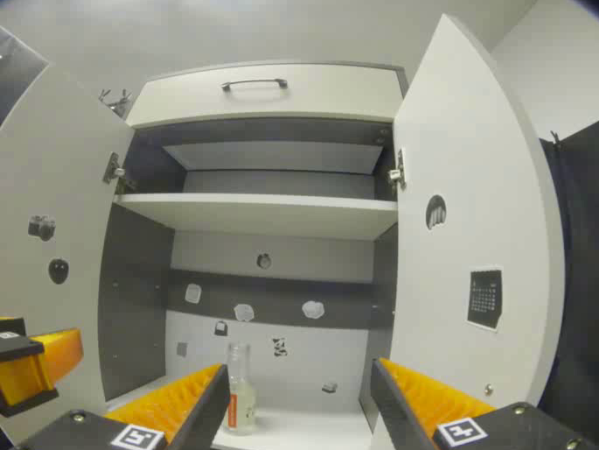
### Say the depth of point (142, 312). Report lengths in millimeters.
508

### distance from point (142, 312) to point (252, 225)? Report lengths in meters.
0.324

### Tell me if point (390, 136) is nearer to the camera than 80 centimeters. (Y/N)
Y

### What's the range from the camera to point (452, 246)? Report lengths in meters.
0.209

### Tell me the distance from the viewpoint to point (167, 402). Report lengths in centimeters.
8.7

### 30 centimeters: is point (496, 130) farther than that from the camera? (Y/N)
N

